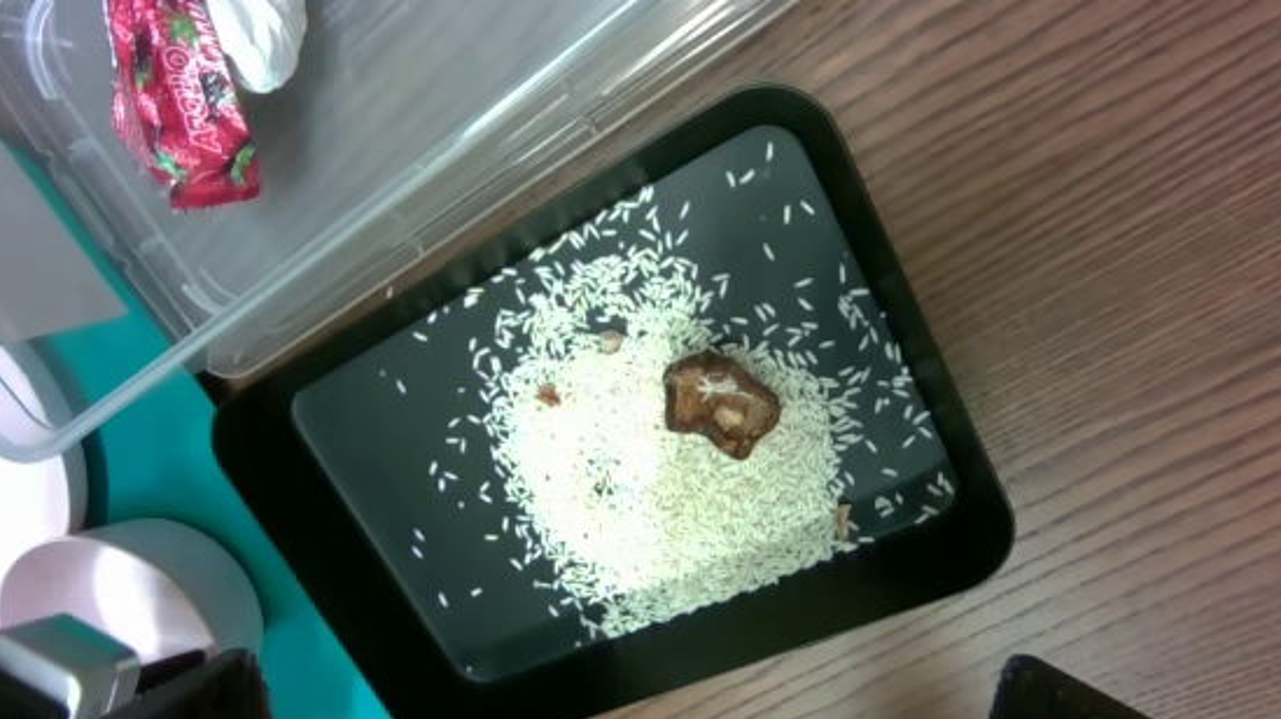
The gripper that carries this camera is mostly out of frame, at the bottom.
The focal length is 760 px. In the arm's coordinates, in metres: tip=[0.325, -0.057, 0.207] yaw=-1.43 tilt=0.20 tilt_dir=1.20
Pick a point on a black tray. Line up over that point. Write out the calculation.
Black tray: at (463, 708)
Going straight down, the gripper lands at: (723, 333)
Gap right in the image ≈ -0.114 m
Gap up in the image ≈ -0.185 m
Image right, in the arm's axes = (cos(yaw), sin(yaw)) = (cos(-1.43), sin(-1.43)) = (0.140, -0.990)
Image up, in the arm's axes = (-sin(yaw), cos(yaw)) = (0.990, 0.140)
Move = gap right · image right + gap up · image up = -0.114 · (0.140, -0.990) + (-0.185) · (0.990, 0.140) = (-0.199, 0.087) m
New position = tip + move = (0.325, -0.057) + (-0.199, 0.087) = (0.126, 0.030) m
Distance to move = √((-0.199)² + 0.087²) = 0.217 m
Already lined up (within 0.02 m)? 0.217 ≥ 0.02, so no
